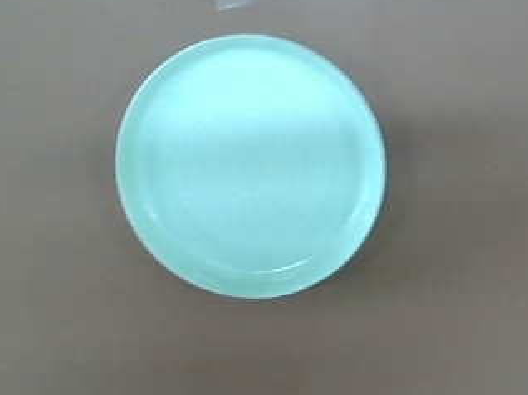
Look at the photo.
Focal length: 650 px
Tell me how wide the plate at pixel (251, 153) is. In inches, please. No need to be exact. 7 inches, roughly.
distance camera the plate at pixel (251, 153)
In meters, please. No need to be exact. 0.46 meters, roughly.
